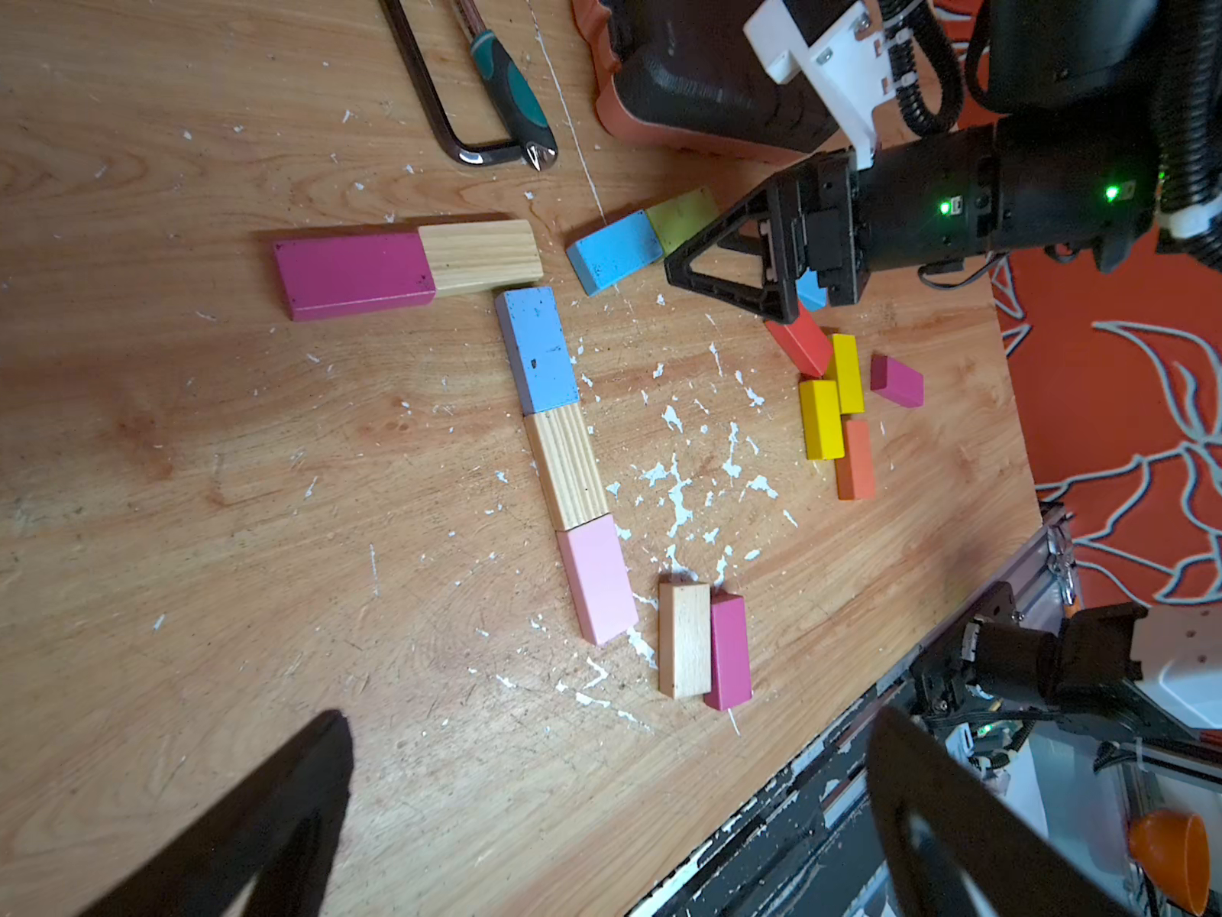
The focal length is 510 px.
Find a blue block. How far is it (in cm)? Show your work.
Position in the image: (532, 329)
Opposite edges: (507, 356), (565, 341)
Size in pixels = √((565 - 507)² + (356 - 341)²) = 60 px
Actual size ≈ 3.2 cm
Depth = focal length · actual size / size in pixels = 510 · 3.2 / 60 = 27.2 cm
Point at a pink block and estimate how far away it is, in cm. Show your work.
Position in the image: (588, 545)
Opposite edges: (584, 524), (613, 637)
Size in pixels = √((613 - 584)² + (637 - 524)²) = 117 px
Actual size ≈ 6.0 cm
Depth = focal length · actual size / size in pixels = 510 · 6.0 / 117 = 26.2 cm
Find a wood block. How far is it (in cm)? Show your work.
Position in the image: (557, 428)
Opposite edges: (551, 409), (583, 523)
Size in pixels = √((583 - 551)² + (523 - 409)²) = 118 px
Actual size ≈ 5.9 cm
Depth = focal length · actual size / size in pixels = 510 · 5.9 / 118 = 25.5 cm
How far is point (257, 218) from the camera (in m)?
0.218
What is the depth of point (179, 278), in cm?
20.2
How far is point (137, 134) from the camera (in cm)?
19.9
